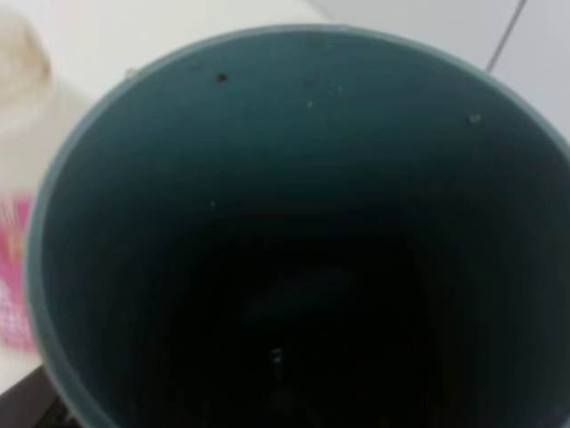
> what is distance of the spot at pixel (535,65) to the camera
0.45 m
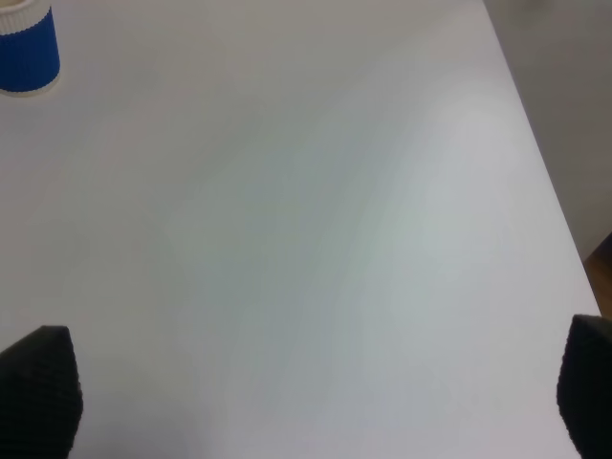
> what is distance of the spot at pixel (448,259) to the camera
0.40 m
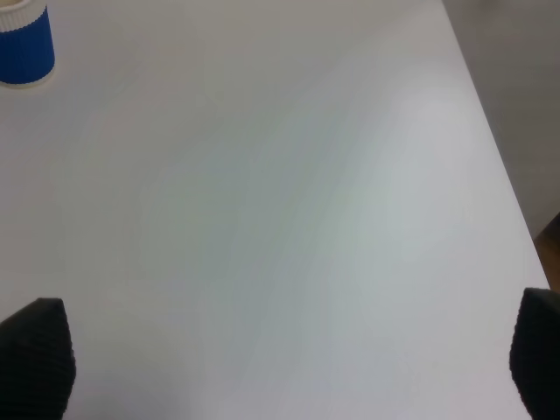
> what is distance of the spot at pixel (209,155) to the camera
0.41 m
